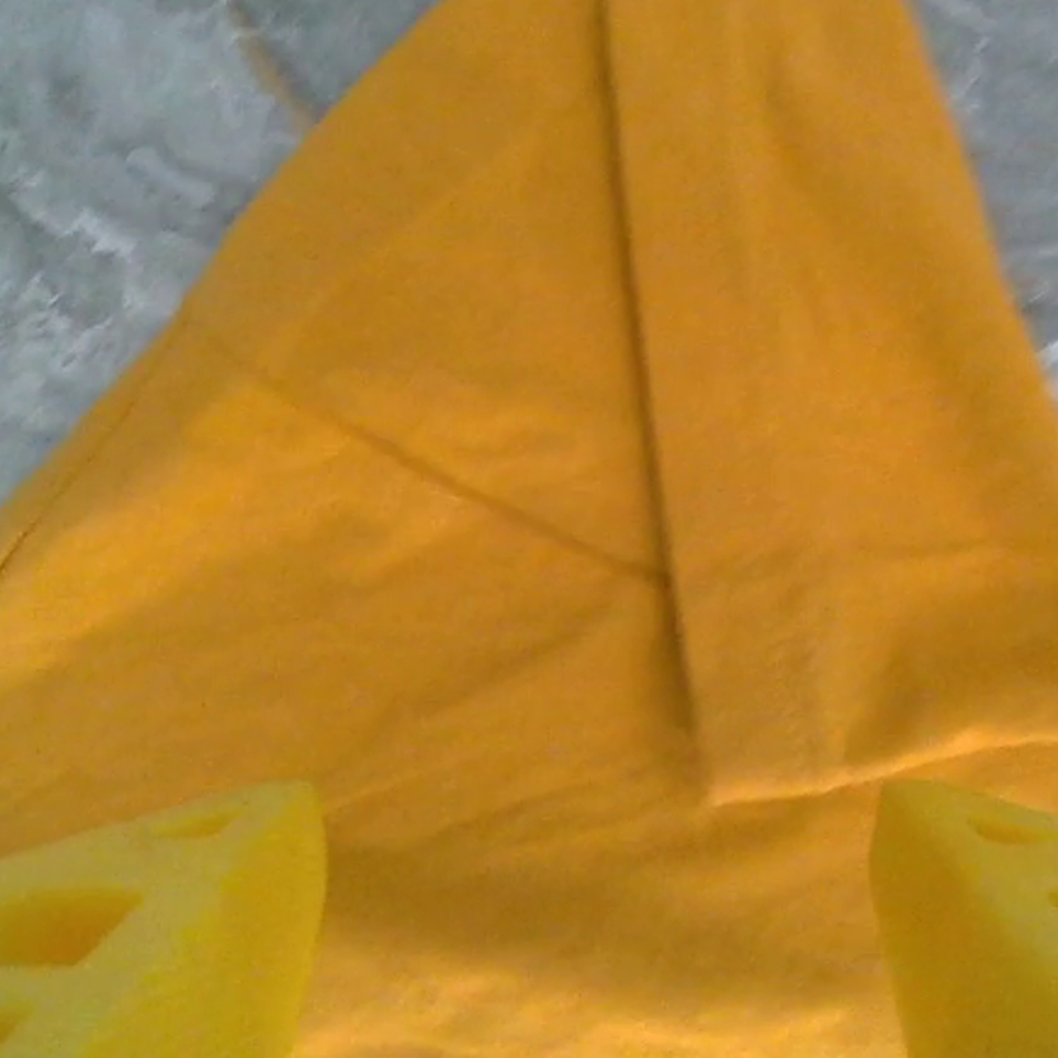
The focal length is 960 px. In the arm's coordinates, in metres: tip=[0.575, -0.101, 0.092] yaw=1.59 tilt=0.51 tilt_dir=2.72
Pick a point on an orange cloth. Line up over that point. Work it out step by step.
Orange cloth: pixel (589, 475)
Going straight down, the gripper lands at: (506, 695)
Offset right in the picture ≈ 0.014 m
Offset up in the picture ≈ 0.036 m
Picture right, in the arm's axes = (cos(yaw), sin(yaw)) = (cos(1.59), sin(1.59)) = (-0.019, 1.000)
Picture up, in the arm's axes = (-sin(yaw), cos(yaw)) = (-1.000, -0.019)
Move = offset right × picture right + offset up × picture up = 0.014 × (-0.019, 1.000) + 0.036 × (-1.000, -0.019) = (-0.036, 0.013) m
Goal = tip + move = (0.575, -0.101) + (-0.036, 0.013) = (0.539, -0.088) m
Distance to move = √((-0.036)² + 0.013²) = 0.038 m
Lined up before moving (within 0.02 m)? 0.038 ≥ 0.02, so no
